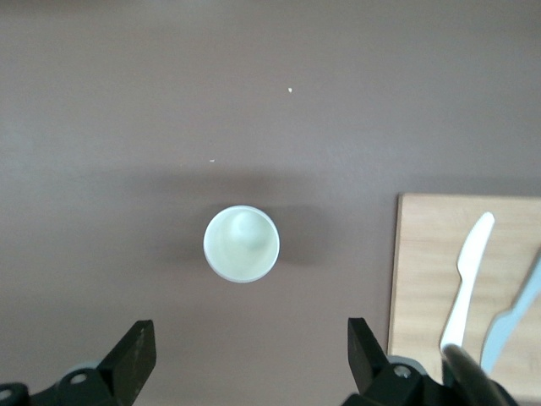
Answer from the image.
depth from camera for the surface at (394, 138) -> ~38.7 centimeters
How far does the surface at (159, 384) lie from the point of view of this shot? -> ~42.9 centimeters
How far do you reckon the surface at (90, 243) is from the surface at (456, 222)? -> ~45.1 centimeters
